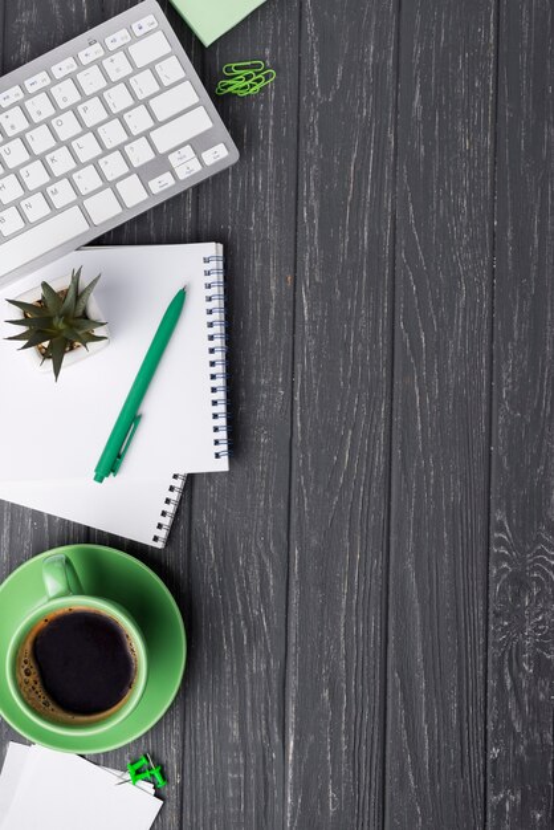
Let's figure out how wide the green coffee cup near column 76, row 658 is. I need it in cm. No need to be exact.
Approximately 9 cm.
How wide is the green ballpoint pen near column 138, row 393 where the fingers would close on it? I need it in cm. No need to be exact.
1 cm
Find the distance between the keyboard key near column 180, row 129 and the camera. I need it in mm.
Somewhere near 936 mm.
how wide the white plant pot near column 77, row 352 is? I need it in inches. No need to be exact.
Something like 2 in.
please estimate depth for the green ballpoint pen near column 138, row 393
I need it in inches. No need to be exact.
37 in or so.
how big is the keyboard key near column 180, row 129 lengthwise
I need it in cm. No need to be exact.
That's around 4 cm.
